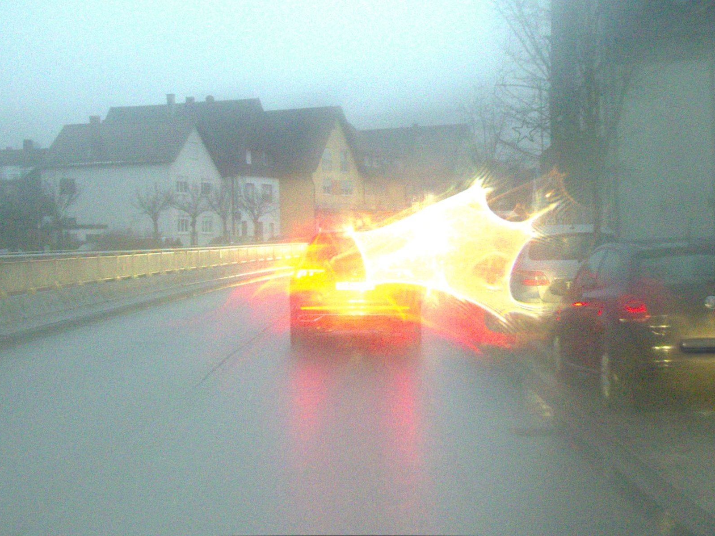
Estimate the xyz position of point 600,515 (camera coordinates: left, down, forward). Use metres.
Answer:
(-1.35, 1.37, 8.54)

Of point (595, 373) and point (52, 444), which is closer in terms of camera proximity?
point (52, 444)

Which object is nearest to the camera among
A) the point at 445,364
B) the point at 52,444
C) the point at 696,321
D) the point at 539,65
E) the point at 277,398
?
the point at 52,444

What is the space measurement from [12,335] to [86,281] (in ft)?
30.3

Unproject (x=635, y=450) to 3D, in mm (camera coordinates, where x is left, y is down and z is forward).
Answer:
(-1958, 1273, 10800)

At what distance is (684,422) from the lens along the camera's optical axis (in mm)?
12428

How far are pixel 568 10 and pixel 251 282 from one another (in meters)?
5.29

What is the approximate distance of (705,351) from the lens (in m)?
12.5

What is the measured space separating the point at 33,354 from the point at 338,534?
12.1 metres

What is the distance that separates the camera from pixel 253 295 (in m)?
20.2

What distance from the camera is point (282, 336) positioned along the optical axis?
65.5ft

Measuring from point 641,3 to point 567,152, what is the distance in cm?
220

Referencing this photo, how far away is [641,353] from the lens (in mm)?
12726

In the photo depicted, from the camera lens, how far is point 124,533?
26.3 ft

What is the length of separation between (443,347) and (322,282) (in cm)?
180

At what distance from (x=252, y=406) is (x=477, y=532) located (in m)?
6.45

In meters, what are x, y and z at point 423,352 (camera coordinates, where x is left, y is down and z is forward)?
(-0.86, 1.10, 19.97)

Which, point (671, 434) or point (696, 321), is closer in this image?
point (671, 434)

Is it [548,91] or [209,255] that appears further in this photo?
[209,255]

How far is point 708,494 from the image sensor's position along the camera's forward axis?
29.9 ft

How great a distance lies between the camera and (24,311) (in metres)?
24.0

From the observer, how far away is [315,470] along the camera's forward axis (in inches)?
406

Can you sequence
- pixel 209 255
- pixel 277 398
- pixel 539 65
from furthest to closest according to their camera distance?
pixel 209 255 → pixel 539 65 → pixel 277 398
